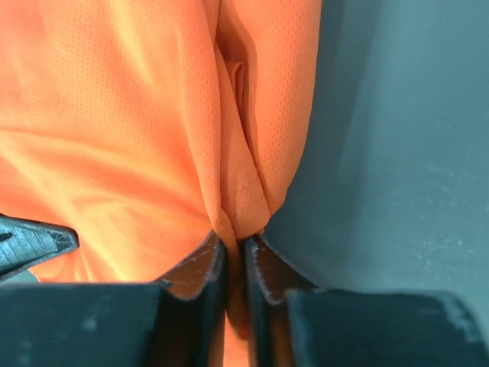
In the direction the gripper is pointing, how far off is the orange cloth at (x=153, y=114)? 27 mm in the pointing direction.
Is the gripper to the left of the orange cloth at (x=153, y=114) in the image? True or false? false
